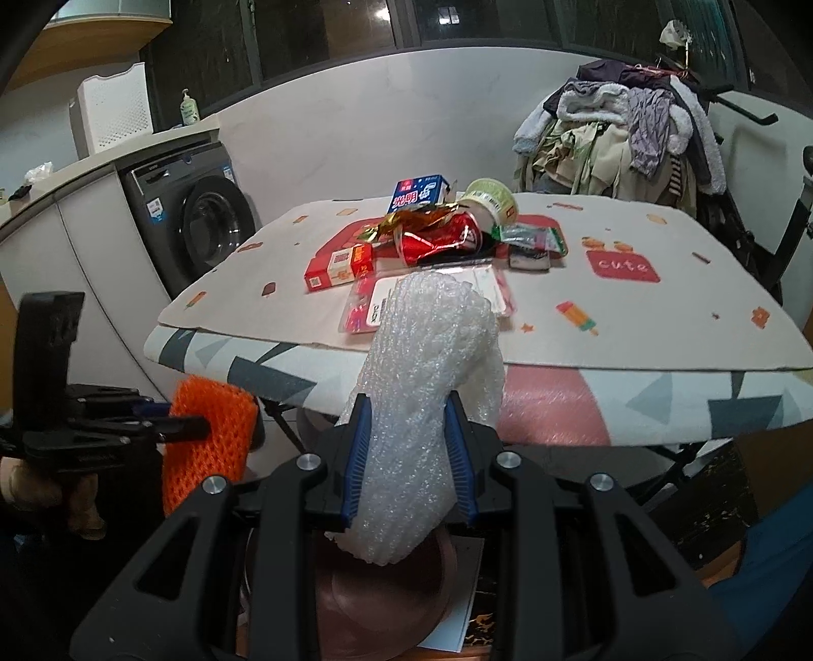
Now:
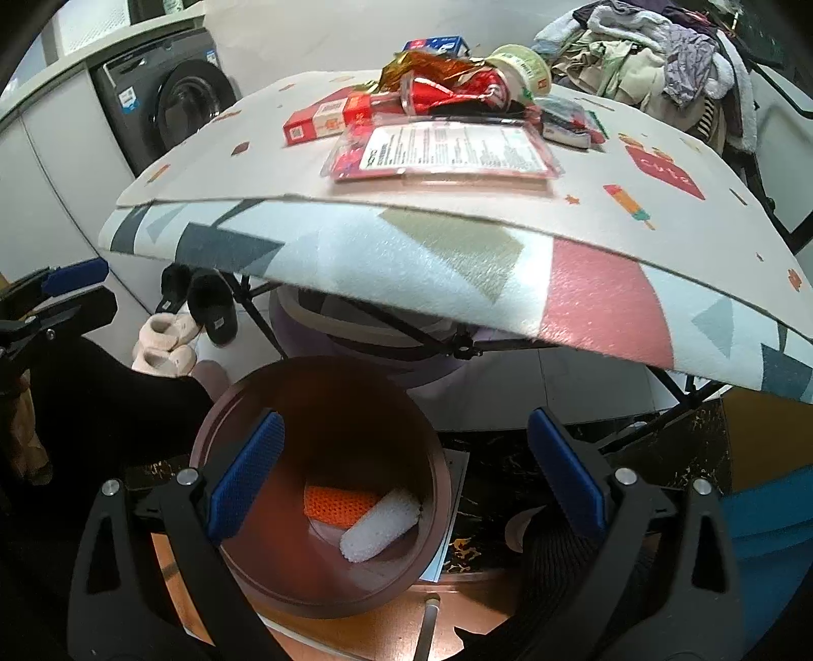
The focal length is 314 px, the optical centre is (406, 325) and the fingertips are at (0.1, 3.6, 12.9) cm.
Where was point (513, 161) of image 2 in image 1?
[481, 304]
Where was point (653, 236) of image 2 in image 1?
[597, 341]
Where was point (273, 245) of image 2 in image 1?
[308, 383]
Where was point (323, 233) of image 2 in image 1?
[344, 376]
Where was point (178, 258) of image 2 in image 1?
[228, 383]
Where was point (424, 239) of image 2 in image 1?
[414, 379]
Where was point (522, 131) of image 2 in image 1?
[491, 269]
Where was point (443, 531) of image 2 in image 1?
[459, 603]
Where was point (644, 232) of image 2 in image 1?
[588, 340]
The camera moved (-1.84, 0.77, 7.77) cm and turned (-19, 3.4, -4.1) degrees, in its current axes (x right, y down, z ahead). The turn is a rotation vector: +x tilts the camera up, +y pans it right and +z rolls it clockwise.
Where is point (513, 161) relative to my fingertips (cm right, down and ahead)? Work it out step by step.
In image 1: (481, 304)
Lens distortion: too large to triangulate
Depth ≈ 18.6 cm
Right of the camera ≈ 7.4 cm
Down from the camera ≈ -11.4 cm
Offset = (right, down, depth) - fingertips = (7.4, -11.4, 18.6) - (0.1, 3.6, 12.9) = (7.3, -15.0, 5.7) cm
Between the fingers? no
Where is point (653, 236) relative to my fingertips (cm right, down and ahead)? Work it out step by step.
In image 1: (597, 341)
Lens distortion: too large to triangulate
Depth ≈ 15.9 cm
Right of the camera ≈ 17.0 cm
Down from the camera ≈ -6.2 cm
Offset = (right, down, depth) - fingertips = (17.0, -6.2, 15.9) - (0.1, 3.6, 12.9) = (16.9, -9.8, 3.0) cm
Between the fingers? no
